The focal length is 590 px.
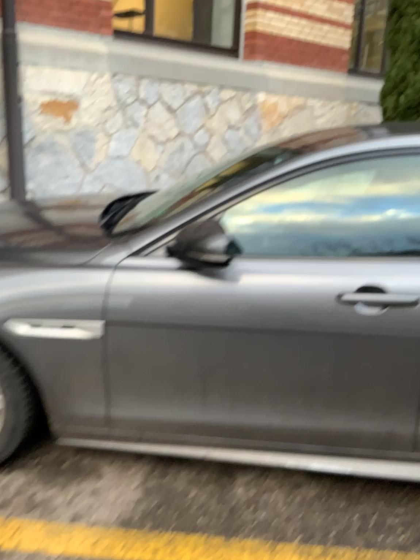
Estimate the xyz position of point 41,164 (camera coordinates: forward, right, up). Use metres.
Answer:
(4.92, -1.40, 0.96)

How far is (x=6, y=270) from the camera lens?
85.4 inches

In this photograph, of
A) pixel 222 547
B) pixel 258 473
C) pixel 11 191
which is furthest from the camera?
pixel 11 191

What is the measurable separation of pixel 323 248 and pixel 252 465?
37.5 inches

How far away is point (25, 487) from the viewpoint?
2.26m

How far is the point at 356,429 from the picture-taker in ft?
6.77

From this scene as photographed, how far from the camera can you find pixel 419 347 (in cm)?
192

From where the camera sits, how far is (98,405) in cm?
216

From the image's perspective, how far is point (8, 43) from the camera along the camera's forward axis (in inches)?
175

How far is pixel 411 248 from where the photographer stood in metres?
1.99

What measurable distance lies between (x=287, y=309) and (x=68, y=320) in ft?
2.52

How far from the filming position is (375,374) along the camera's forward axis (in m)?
1.97

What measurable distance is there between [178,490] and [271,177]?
124 cm

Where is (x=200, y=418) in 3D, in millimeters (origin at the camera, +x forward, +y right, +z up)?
(2126, -35, -503)

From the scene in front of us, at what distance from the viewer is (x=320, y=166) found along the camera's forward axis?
2.08 m

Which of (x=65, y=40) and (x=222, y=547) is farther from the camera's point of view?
(x=65, y=40)

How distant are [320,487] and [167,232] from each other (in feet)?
3.89

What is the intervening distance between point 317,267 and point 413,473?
0.82m

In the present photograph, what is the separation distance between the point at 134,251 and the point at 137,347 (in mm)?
338

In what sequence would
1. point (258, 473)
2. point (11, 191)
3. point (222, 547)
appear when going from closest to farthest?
point (222, 547) → point (258, 473) → point (11, 191)

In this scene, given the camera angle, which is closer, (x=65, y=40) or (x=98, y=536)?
(x=98, y=536)

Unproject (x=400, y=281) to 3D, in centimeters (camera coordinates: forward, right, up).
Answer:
(194, 63, -1)
